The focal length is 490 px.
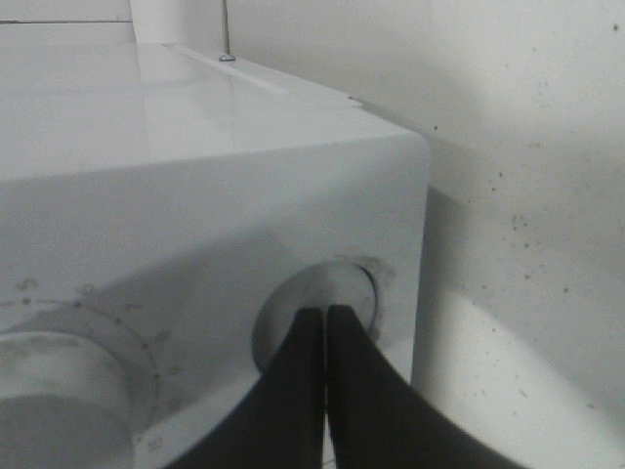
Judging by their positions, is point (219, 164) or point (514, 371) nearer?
point (219, 164)

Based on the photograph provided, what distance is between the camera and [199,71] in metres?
0.199

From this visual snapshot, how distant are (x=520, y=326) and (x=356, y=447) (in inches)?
2.63

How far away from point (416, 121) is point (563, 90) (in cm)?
4.9

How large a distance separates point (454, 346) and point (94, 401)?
9.5 cm

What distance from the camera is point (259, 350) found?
0.110 meters

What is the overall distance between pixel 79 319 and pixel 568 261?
3.82 inches

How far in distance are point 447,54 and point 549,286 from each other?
0.064 meters

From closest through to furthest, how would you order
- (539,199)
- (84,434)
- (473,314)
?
1. (84,434)
2. (539,199)
3. (473,314)

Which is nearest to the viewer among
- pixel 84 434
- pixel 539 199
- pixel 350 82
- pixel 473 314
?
pixel 84 434

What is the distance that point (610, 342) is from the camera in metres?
0.094

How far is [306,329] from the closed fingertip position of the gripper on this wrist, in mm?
18

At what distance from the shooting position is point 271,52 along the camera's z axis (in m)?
0.247

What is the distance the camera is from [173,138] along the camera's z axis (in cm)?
10.5

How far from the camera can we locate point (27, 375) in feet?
0.268

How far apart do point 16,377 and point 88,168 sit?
0.119 feet

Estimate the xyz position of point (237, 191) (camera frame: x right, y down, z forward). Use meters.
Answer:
(-0.015, -0.005, 0.096)

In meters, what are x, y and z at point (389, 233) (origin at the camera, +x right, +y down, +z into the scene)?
(0.018, 0.004, 0.113)

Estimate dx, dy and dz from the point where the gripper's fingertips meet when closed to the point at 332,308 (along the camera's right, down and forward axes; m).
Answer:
(0.004, -0.010, -0.007)

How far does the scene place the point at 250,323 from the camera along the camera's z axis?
106mm

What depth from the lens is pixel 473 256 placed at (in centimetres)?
12.8

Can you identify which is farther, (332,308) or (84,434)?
(332,308)

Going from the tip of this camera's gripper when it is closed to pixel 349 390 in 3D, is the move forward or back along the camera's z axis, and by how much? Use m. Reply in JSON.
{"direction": "back", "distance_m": 0.039}

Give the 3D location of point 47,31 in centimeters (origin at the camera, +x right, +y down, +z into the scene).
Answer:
(-36.1, -25.1, 67.1)

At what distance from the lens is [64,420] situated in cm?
8.2

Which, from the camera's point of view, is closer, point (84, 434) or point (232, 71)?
point (84, 434)

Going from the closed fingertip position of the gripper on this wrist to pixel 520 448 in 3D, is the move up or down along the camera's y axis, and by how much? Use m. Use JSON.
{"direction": "down", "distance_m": 0.025}
